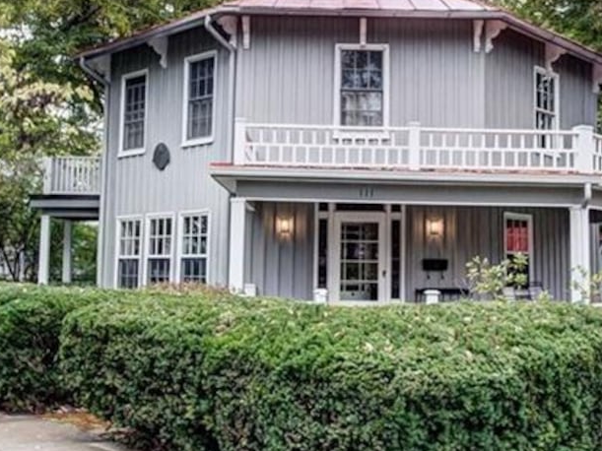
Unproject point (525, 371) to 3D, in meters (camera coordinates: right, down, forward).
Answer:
(1.42, 0.91, 5.24)

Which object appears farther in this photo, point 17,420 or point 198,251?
point 198,251

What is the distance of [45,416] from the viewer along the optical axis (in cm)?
841

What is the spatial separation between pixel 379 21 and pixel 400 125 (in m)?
1.88

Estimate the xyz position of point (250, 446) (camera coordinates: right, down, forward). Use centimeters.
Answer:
(-30, 139, 548)

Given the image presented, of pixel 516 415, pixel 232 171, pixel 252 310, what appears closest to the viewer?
pixel 516 415

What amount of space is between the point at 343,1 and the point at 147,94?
448cm

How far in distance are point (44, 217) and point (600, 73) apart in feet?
40.3

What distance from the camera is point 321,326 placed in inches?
218

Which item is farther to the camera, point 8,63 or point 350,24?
point 350,24

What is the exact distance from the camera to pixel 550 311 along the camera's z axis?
20.8 feet

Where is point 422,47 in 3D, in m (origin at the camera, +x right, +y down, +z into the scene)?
(2.11, -3.09, 14.15)

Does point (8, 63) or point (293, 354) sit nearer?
point (293, 354)

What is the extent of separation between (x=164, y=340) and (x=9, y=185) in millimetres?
18026

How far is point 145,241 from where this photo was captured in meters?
16.0

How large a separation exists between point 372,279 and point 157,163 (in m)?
4.78

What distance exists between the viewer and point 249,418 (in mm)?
5479

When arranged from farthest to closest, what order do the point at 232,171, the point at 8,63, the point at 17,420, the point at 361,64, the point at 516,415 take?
the point at 361,64
the point at 232,171
the point at 8,63
the point at 17,420
the point at 516,415

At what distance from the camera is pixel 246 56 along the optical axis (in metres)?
14.3

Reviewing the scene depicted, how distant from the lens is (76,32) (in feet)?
65.8

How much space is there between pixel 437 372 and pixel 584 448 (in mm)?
1589

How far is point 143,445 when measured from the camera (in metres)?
7.01

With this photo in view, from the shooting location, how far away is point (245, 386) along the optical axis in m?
5.48
